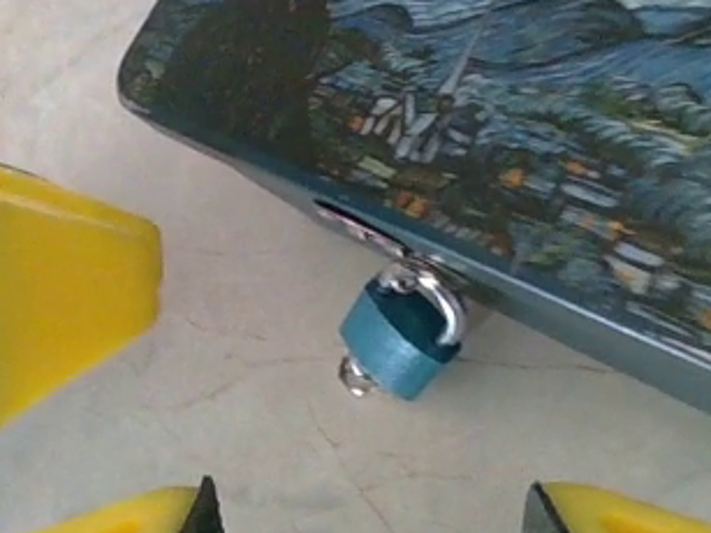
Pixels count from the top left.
### Which sits in front relative to the camera, point 371,485 or point 52,504?
Point 371,485

### Along the viewing direction, how far away is point 3,49? Answer in mm. A rough figure will do.
Roughly 434 millimeters

### What distance separates point 260,499 from the camera? Answer in mm. A rough figure will do.
Roughly 242 millimeters

### How far back from the lens is point 232,123? Answer in mm. A rough figure will do.
Roughly 186 millimeters

### Give the depth of point 336,61 relative to the camera. Answer in mm. A rough figure will do.
Roughly 174 millimeters

### How far off is point 292,137 from whoever took this picture? Answer in mm. A rough figure will do.
Roughly 174 millimeters

